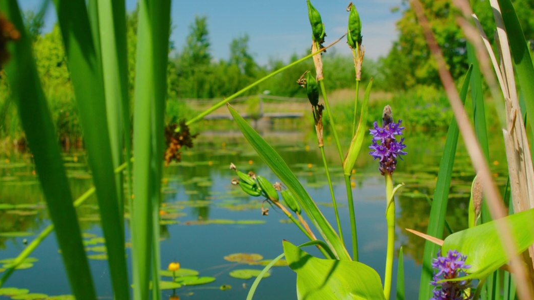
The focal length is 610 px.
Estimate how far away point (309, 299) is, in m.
0.689
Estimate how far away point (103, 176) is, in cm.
36.0
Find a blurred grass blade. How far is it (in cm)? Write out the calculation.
Position in the image: (291, 184)
Endpoints: (230, 105), (350, 259)
Size in pixels = √((350 − 230)² + (259 − 105)²) = 195 px
True size ≈ 23.4 cm
Depth = focal length × true size / size in pixels = 610 × 23.4 / 195 = 73.2 cm
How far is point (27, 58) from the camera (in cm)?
32.3
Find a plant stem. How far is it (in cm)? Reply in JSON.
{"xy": [387, 264], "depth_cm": 68.2}
